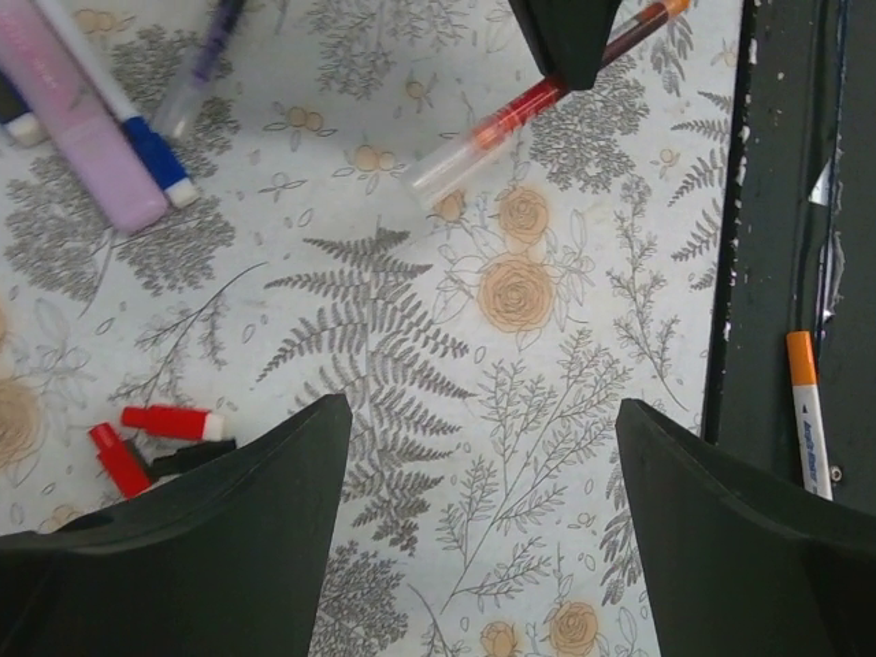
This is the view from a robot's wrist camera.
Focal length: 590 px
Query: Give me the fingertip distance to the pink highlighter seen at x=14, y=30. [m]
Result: 0.257 m
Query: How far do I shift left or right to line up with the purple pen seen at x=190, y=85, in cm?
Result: 13.3 cm to the left
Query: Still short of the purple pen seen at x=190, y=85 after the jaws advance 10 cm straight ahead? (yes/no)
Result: yes
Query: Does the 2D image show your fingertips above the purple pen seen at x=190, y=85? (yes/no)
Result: no
